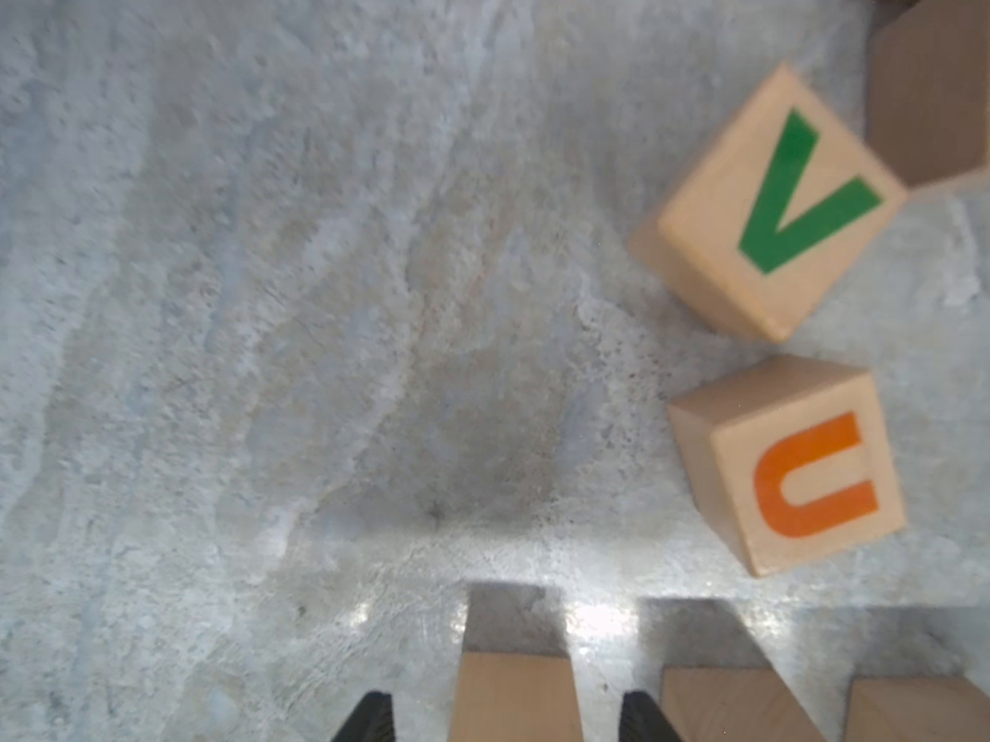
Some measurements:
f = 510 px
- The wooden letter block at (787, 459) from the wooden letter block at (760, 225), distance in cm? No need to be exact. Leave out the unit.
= 4
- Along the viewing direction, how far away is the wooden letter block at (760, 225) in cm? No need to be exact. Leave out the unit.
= 8
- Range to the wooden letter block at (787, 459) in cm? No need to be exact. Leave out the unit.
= 9
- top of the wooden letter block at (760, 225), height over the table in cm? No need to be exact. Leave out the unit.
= 3
